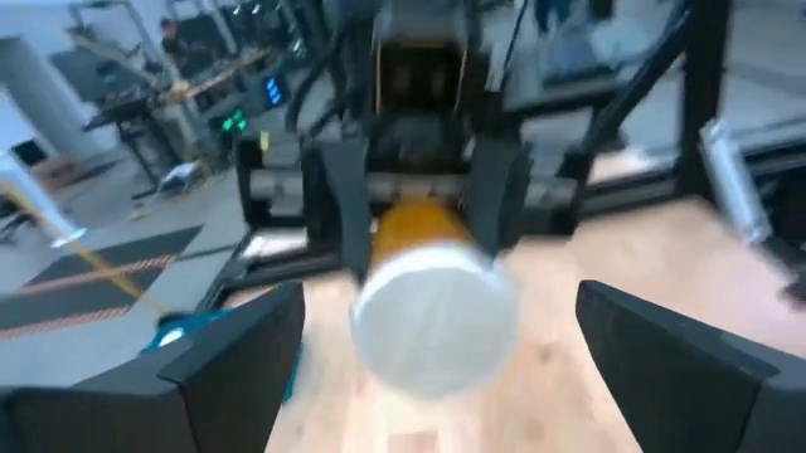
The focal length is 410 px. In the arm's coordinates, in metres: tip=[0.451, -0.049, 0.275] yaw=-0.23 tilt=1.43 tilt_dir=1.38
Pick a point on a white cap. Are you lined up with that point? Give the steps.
White cap: pixel (435, 313)
Spot straight below the gripper: (444, 301)
Offset right in the picture ≈ -0.003 m
Offset up in the picture ≈ -0.004 m
Picture right, in the arm's axes = (cos(yaw), sin(yaw)) = (cos(-0.23), sin(-0.23)) = (0.974, -0.228)
Picture up, in the arm's axes = (-sin(yaw), cos(yaw)) = (0.228, 0.974)
Move = offset right × picture right + offset up × picture up = -0.003 × (0.974, -0.228) + (-0.004) × (0.228, 0.974) = (-0.004, -0.003) m
Target = tip + move = (0.451, -0.049) + (-0.004, -0.003) = (0.447, -0.052) m
Length of the move = √((-0.004)² + (-0.003)²) = 0.005 m
Lined up (within 0.02 m)? 0.005 < 0.02, so yes
